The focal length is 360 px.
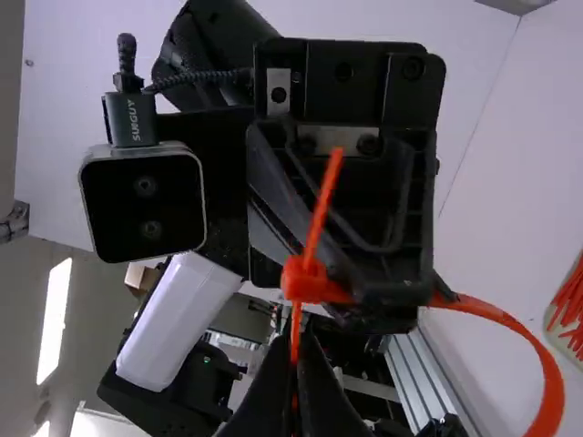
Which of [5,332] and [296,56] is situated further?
[5,332]

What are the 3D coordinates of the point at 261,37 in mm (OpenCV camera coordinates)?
(-16, -98, 189)

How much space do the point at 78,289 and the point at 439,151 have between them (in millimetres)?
3676

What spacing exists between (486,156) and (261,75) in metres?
0.705

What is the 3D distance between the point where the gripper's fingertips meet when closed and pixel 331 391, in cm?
3.2

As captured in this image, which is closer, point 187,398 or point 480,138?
point 187,398

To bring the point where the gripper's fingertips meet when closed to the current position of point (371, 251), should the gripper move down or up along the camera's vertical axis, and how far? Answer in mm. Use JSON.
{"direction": "up", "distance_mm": 28}

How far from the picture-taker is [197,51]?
18.8cm

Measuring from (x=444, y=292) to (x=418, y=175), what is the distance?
0.043 meters

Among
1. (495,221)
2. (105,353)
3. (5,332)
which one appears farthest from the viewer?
(105,353)

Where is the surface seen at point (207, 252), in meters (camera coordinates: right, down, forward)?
(-0.062, 0.022, 0.259)

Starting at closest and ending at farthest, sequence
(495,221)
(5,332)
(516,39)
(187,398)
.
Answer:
(187,398)
(495,221)
(516,39)
(5,332)

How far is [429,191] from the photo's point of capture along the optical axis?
0.335 feet

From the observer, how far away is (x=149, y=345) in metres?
0.318

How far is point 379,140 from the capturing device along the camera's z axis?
0.405 ft

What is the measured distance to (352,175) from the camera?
4.70 inches

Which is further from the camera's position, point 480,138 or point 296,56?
point 480,138

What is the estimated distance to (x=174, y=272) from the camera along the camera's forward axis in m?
0.279

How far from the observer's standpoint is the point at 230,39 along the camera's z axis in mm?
185

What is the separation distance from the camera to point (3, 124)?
2.581 ft

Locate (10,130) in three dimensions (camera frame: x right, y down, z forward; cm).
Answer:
(-63.1, -20.6, 79.0)

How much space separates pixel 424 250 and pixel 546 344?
49.8cm

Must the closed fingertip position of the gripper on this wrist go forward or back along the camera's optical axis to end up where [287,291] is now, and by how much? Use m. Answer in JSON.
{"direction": "back", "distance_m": 0.021}

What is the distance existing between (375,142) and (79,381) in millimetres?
4507

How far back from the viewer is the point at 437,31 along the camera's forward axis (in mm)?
731

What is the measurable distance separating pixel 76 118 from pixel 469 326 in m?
0.898

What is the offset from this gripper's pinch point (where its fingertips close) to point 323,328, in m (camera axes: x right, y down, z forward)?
(0.175, 0.559, 1.916)
